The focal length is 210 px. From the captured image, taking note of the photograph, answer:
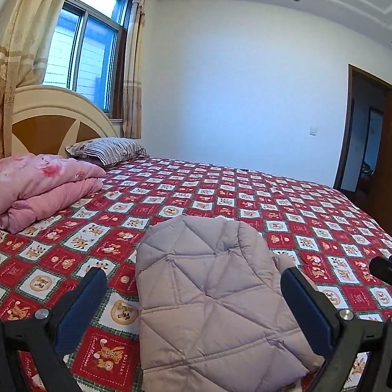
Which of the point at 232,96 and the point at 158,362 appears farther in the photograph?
the point at 232,96

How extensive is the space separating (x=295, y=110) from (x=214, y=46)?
1.123 m

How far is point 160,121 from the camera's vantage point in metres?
2.149

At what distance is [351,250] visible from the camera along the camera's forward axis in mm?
574

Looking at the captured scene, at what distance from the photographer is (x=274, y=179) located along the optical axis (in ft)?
4.764

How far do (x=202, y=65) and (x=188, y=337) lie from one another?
2.334m

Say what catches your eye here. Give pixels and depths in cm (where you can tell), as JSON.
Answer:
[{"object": "jacket", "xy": [219, 311]}, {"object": "bed", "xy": [310, 219], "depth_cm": 80.9}, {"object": "folded pink quilt", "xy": [32, 187], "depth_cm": 51.3}, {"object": "headboard", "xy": [53, 123], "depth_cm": 96.0}, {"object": "striped pillow", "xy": [108, 150], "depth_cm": 117.3}]

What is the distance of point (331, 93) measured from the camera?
1.886 meters

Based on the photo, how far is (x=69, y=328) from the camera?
0.197 feet

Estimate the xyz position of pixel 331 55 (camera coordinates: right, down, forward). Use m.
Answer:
(1.610, -1.703, 1.701)

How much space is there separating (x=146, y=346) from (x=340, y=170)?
105.73 inches

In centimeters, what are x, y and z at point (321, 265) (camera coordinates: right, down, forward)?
(35.6, 18.9, 49.5)

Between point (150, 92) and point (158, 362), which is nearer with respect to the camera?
point (158, 362)

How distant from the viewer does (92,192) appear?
2.580 ft

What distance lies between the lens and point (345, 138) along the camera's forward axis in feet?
6.593

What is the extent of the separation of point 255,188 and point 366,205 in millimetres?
2370

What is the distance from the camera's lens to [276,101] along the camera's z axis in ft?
6.649
